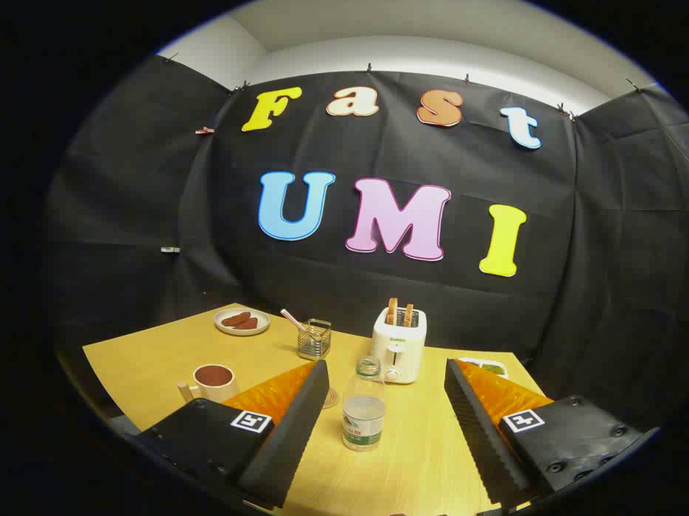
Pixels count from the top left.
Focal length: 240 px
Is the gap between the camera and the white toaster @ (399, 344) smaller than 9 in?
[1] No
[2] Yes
[1]
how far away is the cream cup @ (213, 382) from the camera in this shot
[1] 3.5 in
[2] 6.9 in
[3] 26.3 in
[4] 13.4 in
[4]
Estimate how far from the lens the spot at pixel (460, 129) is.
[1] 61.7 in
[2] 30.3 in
[2]
